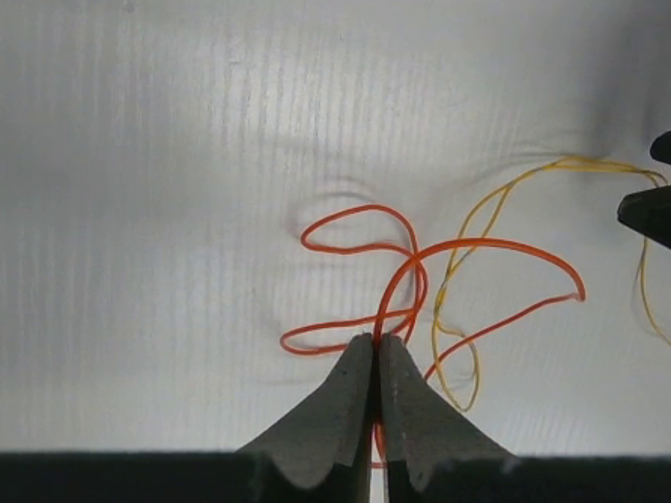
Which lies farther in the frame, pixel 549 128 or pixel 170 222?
pixel 549 128

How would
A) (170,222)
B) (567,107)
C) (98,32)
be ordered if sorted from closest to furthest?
(98,32) < (170,222) < (567,107)

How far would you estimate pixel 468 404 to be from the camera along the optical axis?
0.910ft

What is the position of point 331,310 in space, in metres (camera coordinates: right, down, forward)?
(-0.003, 0.025, 0.238)

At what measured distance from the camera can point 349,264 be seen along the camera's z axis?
234 millimetres

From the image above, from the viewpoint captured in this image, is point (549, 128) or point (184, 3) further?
point (549, 128)

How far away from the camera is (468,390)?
274mm

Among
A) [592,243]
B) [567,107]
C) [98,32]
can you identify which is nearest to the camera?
[98,32]

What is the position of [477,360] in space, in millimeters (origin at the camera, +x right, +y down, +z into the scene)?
(66, 52, 270)

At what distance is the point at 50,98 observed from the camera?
0.186m

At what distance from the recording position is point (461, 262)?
0.821ft

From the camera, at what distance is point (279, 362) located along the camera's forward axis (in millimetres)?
238

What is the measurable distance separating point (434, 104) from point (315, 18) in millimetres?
54

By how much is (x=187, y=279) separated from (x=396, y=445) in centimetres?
15.4

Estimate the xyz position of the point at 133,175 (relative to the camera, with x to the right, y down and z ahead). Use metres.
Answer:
(-0.068, -0.025, 0.200)

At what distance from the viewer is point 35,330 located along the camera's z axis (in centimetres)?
20.6

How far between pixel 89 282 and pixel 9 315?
0.027 m

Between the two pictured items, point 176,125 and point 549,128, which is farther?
point 549,128

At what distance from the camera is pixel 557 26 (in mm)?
230

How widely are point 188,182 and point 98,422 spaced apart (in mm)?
98

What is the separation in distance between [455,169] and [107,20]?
5.22 inches

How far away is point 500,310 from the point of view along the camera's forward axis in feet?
0.869

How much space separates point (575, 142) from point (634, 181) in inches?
1.66
